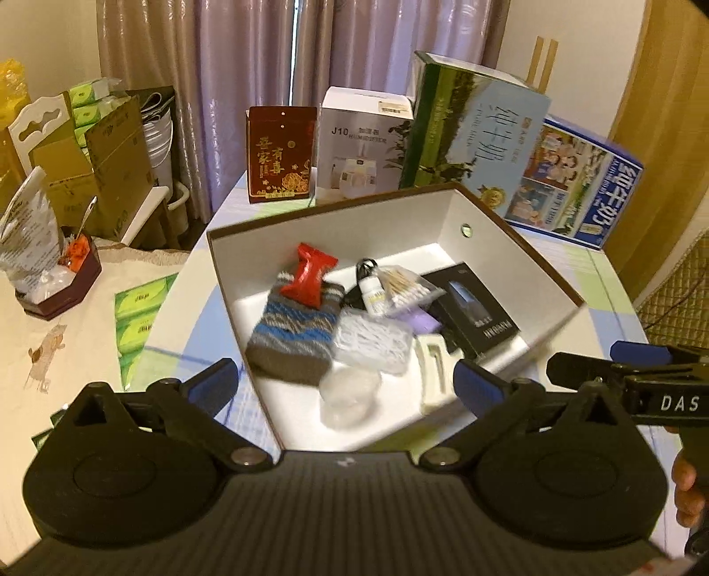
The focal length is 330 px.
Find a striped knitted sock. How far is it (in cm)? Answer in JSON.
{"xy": [289, 343], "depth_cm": 34.1}
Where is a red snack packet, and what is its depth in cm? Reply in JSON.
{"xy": [316, 262], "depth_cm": 37.7}
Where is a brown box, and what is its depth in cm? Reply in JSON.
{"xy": [116, 174], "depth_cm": 85.3}
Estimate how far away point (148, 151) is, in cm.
107.2
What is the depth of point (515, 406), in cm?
7.7
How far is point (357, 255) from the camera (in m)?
0.45
